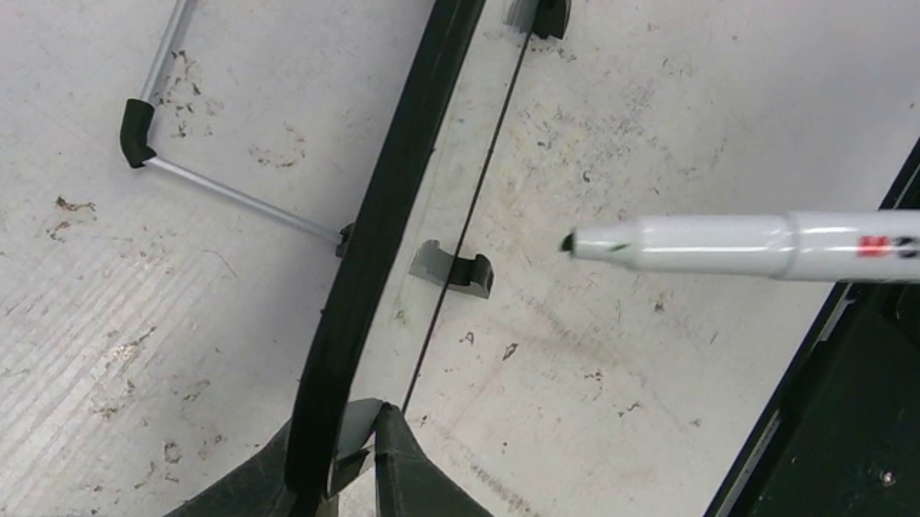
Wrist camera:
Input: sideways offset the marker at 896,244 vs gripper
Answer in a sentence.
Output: Lining my fingers up with the marker at 896,244 takes a sideways move of 7.8 centimeters to the right.
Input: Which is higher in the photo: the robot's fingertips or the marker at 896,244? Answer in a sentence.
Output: In the photo, the marker at 896,244 appears higher than the robot's fingertips.
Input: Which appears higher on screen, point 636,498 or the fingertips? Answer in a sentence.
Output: In the frame, the fingertips appear higher than point 636,498.
